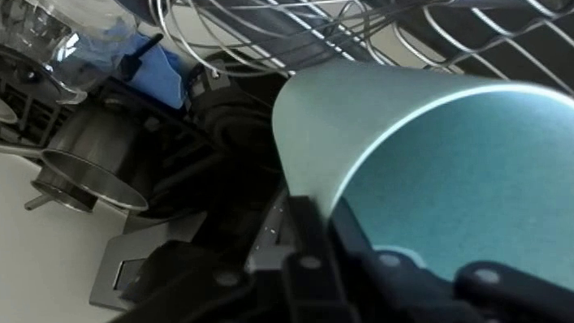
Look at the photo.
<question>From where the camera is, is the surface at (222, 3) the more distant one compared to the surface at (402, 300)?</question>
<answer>yes</answer>
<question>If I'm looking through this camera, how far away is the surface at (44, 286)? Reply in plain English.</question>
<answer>It's 1417 mm away.</answer>
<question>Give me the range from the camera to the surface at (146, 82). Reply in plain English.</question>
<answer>Maybe 799 mm.</answer>
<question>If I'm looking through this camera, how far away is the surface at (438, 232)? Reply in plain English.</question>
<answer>It's about 228 mm away.</answer>
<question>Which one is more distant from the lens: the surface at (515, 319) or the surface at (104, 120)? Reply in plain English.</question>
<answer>Looks like the surface at (104, 120).</answer>
